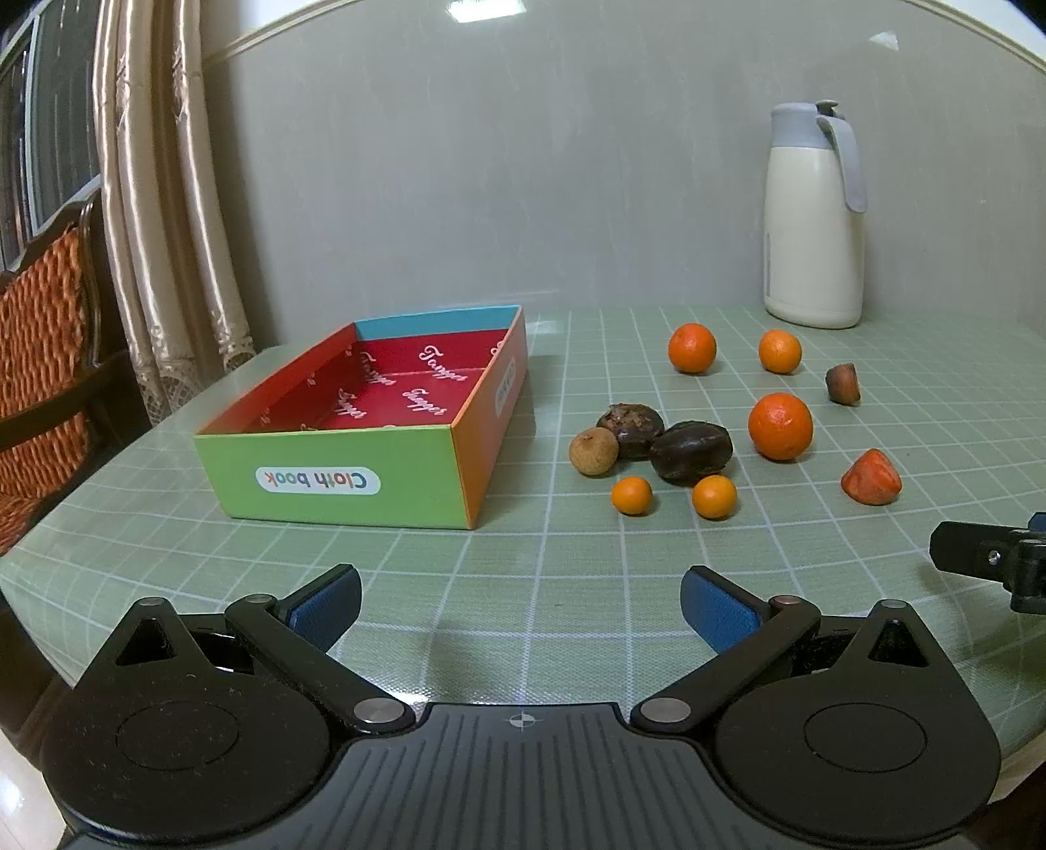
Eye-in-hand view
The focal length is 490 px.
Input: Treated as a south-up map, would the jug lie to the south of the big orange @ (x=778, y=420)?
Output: yes
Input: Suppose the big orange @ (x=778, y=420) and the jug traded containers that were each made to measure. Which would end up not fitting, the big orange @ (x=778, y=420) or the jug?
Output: the jug
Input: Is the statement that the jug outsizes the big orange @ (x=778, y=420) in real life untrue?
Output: no
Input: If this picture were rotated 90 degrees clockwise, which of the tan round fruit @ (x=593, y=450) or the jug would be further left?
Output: the tan round fruit
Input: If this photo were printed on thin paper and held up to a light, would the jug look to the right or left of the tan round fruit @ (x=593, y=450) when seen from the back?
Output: left
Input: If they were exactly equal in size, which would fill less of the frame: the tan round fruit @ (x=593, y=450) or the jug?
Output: the jug
